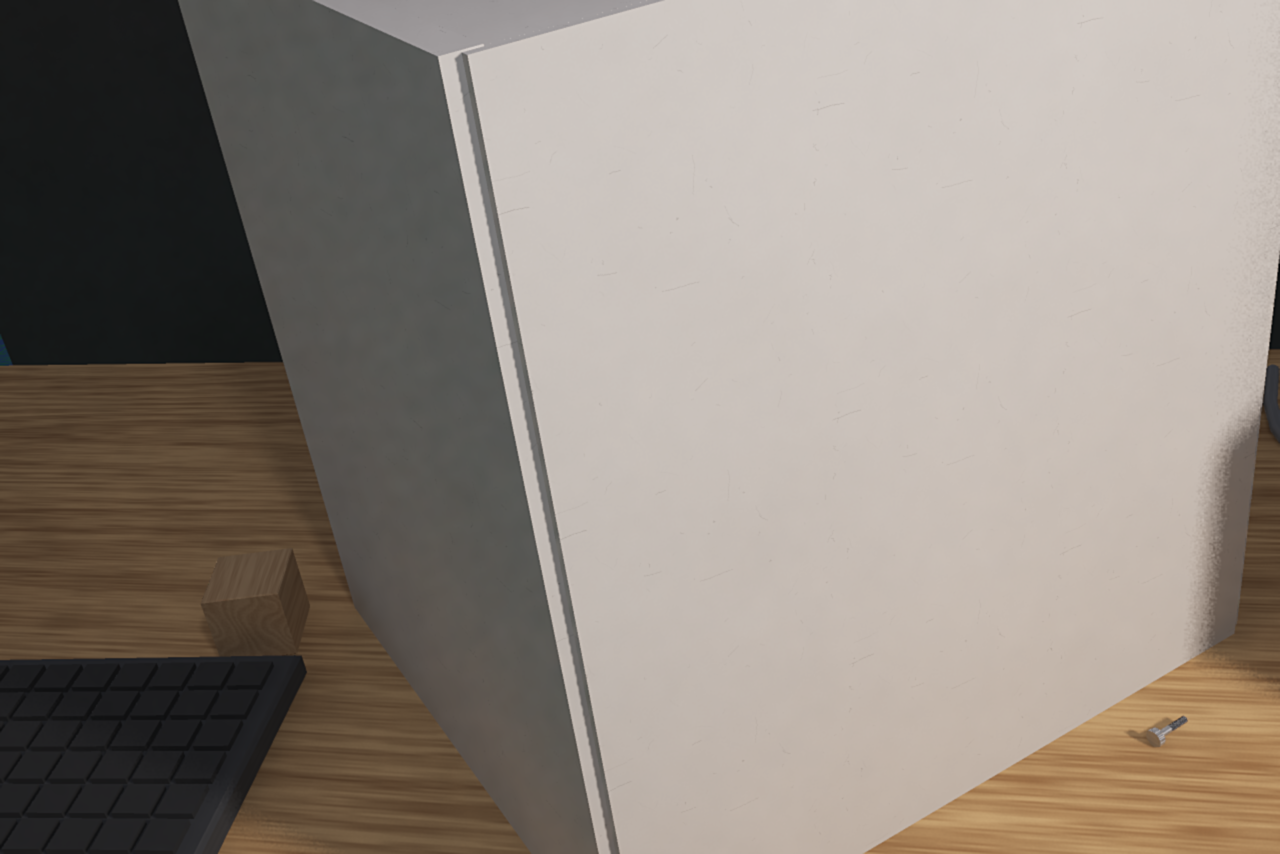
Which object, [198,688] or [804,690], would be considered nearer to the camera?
[804,690]

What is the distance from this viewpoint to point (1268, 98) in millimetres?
468

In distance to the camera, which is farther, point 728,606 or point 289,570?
point 289,570

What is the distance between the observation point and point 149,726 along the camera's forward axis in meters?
0.604

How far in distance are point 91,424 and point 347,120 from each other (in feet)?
1.880

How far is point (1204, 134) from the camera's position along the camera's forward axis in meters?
0.458

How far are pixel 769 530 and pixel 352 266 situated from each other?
0.524 ft

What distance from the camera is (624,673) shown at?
0.418 metres

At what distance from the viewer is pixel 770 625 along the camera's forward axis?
0.442 m

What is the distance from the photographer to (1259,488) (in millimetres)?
679

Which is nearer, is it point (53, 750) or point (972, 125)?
point (972, 125)

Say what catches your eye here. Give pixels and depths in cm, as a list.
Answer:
- bolt [1160, 735]: 54.0 cm

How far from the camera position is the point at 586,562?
393mm

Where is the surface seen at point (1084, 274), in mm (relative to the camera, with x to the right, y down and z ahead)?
(145, -50, 454)

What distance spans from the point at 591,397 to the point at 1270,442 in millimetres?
477

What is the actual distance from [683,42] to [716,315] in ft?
0.249

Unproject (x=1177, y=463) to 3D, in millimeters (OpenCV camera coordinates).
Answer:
(202, 14, 523)

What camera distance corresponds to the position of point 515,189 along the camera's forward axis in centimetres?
33.6
